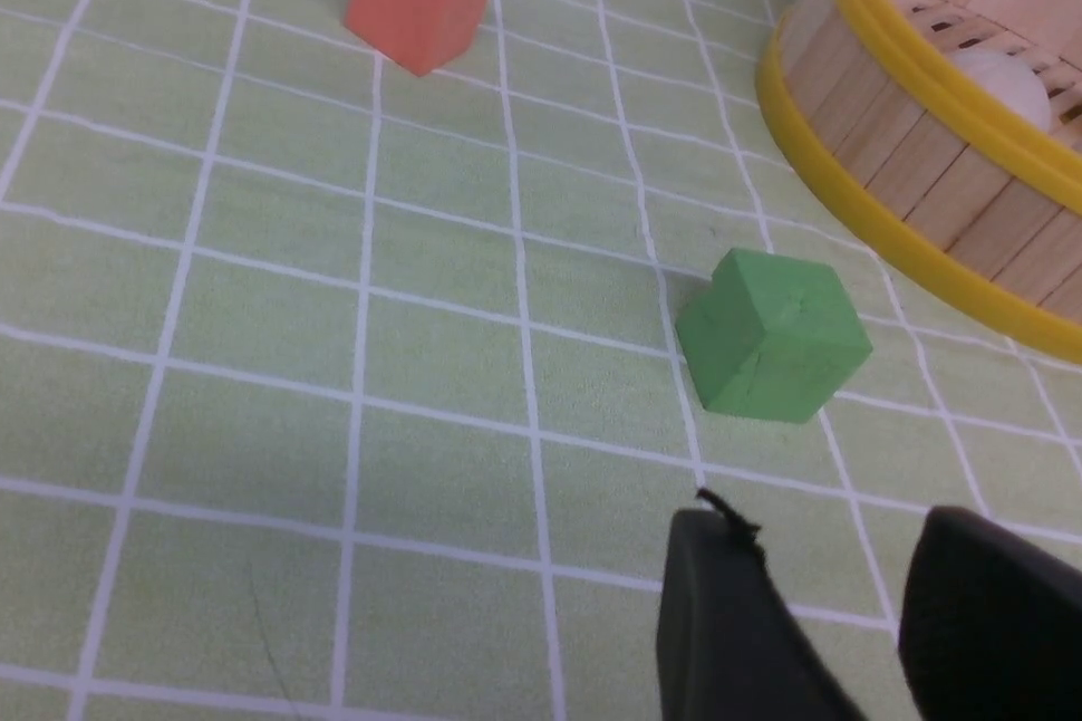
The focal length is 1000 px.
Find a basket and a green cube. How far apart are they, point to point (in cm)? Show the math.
Basket: pixel (921, 174), depth ≈ 35.9 cm
Green cube: pixel (772, 336), depth ≈ 27.4 cm
Gap across the image ≈ 9.9 cm
Depth gap = 35.9 - 27.4 = 8.5 cm
Straight-line distance = √(gap across the image² + depth gap²) = √(9.9² + 8.5²) = 13.0 cm
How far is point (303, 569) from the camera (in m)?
0.219
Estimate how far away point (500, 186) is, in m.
0.334
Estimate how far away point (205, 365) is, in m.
0.247
